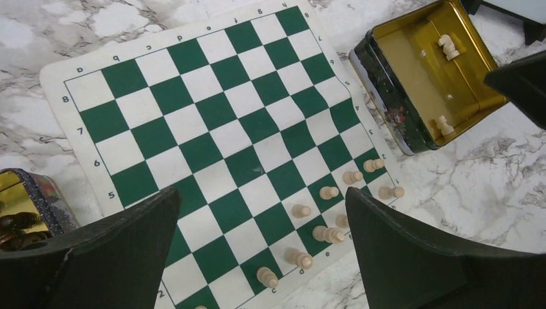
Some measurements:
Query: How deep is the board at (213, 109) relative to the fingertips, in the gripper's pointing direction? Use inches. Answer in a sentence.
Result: The forward distance from the fingertips along the gripper's pointing direction to the board at (213, 109) is 6.7 inches.
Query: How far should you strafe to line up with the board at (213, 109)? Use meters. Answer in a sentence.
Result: The left-right offset of the board at (213, 109) with respect to the end effector is 0.063 meters to the left.
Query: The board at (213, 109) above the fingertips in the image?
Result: Yes.
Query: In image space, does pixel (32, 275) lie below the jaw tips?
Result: Yes.
